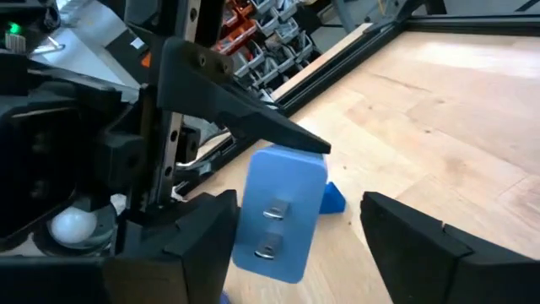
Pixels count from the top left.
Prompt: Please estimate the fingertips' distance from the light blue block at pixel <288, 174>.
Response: Estimated at 17 mm.

